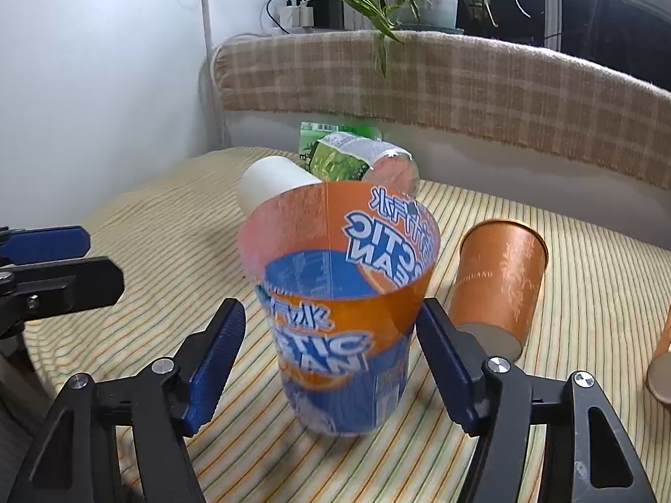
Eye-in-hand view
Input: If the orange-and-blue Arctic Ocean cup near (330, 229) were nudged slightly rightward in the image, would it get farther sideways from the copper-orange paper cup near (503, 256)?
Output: No.
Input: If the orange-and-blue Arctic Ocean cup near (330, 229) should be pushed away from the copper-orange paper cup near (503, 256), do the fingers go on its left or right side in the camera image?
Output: Right.
